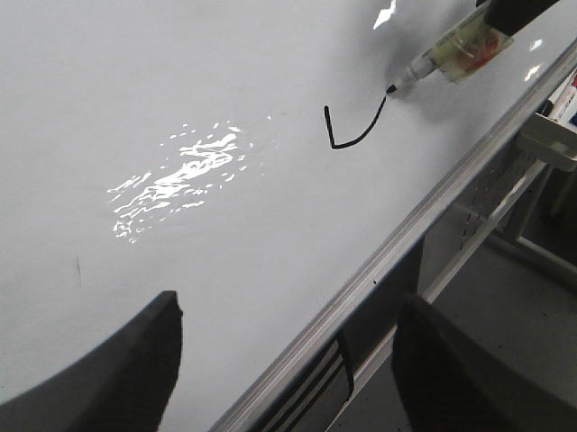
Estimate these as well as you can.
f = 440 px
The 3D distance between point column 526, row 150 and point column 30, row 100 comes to 594 millimetres.
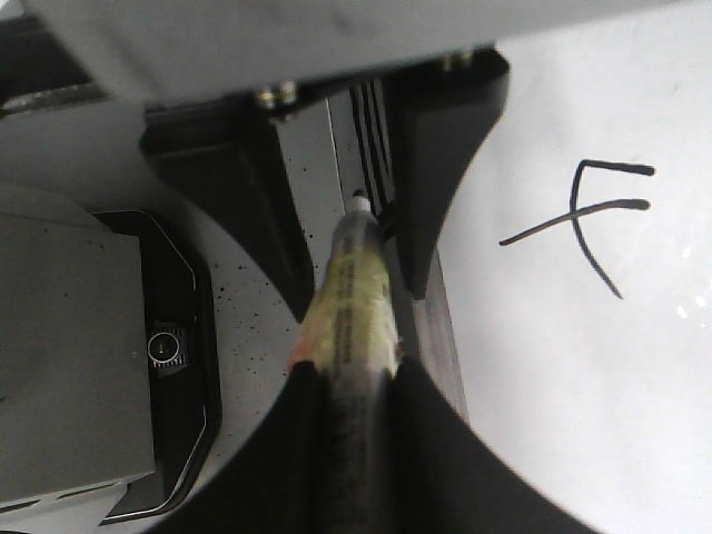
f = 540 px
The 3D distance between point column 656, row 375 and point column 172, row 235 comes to 947 millimetres.
